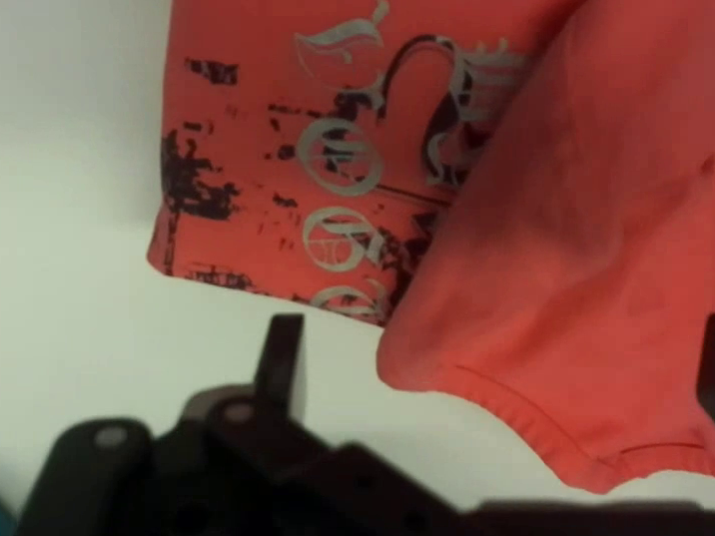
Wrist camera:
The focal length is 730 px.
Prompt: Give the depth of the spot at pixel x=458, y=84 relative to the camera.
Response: 20.3cm from the camera.

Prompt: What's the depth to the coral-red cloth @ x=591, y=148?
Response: Roughly 19.5cm from the viewpoint.

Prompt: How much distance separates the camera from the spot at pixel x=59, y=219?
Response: Approximately 25.9cm.

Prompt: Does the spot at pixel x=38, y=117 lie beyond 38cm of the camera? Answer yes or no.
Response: No

